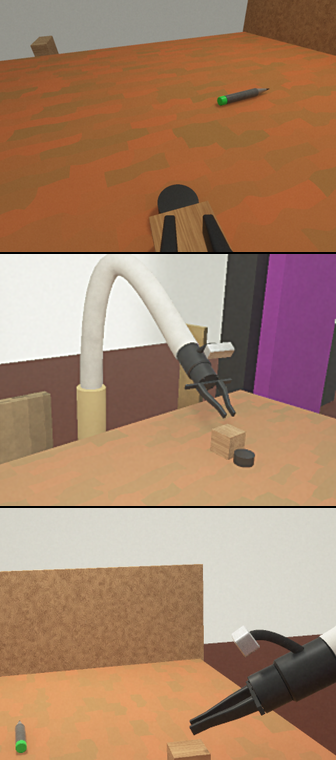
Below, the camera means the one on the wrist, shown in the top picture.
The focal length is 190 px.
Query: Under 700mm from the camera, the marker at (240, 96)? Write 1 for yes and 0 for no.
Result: 1
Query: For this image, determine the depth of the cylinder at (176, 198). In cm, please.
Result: 20.3cm
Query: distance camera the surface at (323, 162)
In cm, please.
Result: 26.3cm
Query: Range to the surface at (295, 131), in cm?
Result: 31.8cm
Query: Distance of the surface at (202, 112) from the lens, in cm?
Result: 37.8cm
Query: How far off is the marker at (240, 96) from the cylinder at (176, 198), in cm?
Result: 27.2cm
